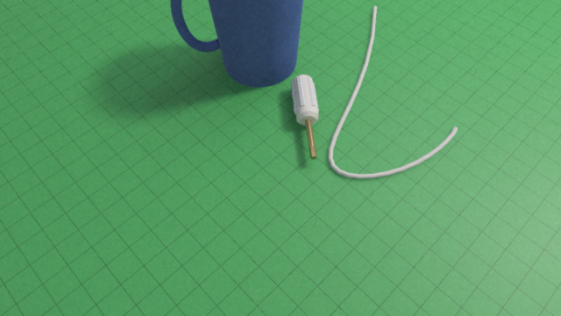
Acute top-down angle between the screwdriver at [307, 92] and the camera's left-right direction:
85°
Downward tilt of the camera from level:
56°
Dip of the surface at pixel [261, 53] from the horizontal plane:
86°
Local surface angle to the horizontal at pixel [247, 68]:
86°
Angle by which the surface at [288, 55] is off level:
86°
